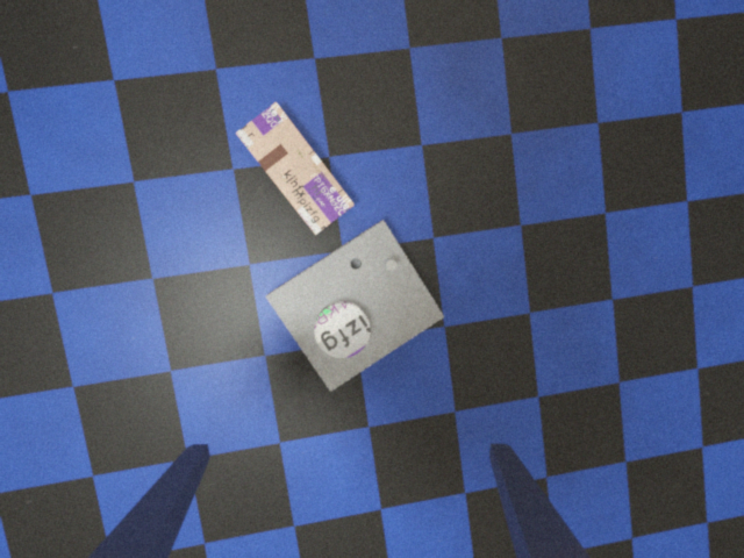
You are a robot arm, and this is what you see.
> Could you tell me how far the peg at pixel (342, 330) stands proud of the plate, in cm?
0.8
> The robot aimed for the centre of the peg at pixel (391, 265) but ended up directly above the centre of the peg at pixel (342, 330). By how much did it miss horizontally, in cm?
4.3
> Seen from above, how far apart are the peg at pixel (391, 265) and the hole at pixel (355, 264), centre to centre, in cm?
1.8
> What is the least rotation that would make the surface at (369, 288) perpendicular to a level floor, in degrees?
90
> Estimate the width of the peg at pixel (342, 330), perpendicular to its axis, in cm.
2.9
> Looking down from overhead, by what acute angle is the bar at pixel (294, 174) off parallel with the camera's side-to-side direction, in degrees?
52
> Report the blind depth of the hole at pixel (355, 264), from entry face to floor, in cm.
0.8
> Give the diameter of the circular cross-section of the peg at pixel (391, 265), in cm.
0.6
